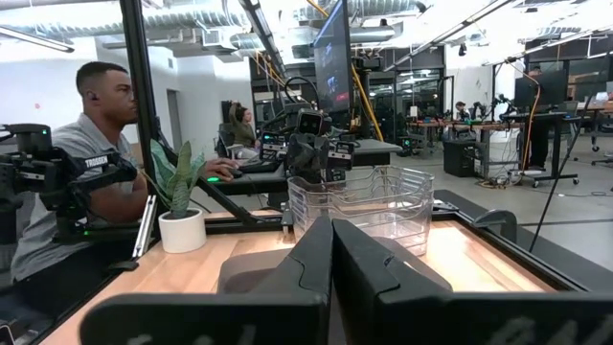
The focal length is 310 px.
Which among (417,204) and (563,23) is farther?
(563,23)

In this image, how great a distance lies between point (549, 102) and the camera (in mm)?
3668

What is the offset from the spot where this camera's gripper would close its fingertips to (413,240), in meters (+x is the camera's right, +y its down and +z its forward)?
(0.189, 0.101, 0.459)

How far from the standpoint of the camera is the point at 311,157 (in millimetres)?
545

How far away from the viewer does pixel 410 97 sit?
18.018 feet

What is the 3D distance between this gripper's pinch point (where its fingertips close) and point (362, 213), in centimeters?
44.1

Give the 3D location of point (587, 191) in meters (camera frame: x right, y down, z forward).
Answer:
(3.231, 0.187, 3.508)

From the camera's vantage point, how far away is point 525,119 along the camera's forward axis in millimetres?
3756

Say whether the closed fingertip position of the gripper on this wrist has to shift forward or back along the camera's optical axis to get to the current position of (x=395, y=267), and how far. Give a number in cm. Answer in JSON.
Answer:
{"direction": "back", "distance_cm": 4.1}

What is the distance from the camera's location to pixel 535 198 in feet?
11.06

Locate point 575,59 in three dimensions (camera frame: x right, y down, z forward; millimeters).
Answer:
(4072, -1726, 4627)

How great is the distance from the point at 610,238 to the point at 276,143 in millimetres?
3005

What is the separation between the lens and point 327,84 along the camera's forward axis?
1.38 m

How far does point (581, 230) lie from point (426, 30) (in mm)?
3909

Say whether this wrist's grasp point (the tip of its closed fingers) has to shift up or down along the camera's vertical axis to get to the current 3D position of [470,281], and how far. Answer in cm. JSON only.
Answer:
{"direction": "down", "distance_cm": 15.2}

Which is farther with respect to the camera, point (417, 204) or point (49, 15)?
point (49, 15)

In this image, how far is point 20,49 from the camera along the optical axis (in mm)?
4264

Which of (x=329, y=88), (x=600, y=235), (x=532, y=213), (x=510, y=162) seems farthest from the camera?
(x=510, y=162)

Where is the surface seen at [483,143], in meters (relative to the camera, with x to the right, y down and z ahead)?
(2.427, -0.427, 4.190)

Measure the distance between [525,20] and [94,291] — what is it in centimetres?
644.0

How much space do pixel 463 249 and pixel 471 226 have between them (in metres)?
0.11

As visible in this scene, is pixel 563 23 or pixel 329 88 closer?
pixel 329 88

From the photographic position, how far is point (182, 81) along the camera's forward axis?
17.991 feet

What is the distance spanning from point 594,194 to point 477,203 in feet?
4.36

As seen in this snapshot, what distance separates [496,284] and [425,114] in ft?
17.84

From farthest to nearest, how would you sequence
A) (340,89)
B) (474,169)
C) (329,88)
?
(474,169), (329,88), (340,89)

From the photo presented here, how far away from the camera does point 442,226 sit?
2.377ft
